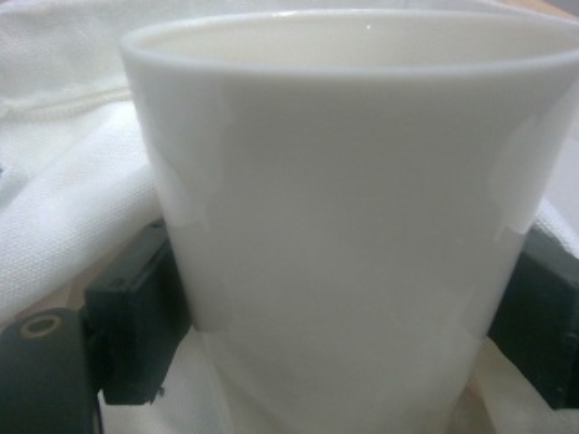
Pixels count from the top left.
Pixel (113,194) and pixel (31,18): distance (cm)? Straight line: 4.9 cm.
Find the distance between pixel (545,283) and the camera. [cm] Around 7.0 cm.
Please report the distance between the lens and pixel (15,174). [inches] Close to 3.9 in.
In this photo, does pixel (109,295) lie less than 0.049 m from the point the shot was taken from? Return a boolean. false
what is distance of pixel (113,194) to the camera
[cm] Looks like 9.7 cm.
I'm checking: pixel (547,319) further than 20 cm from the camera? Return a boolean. false
